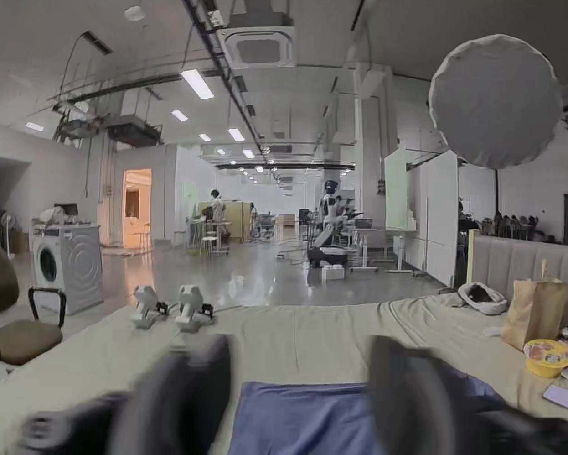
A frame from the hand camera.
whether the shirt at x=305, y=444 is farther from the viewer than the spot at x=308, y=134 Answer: nope
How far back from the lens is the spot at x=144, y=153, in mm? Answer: roughly 6950 millimeters
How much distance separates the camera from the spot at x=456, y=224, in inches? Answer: roughly 104.5 inches
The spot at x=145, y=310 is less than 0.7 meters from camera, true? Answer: nope
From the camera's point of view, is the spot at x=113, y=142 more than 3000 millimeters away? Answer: yep
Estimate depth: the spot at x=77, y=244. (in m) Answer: roughly 2.015 meters
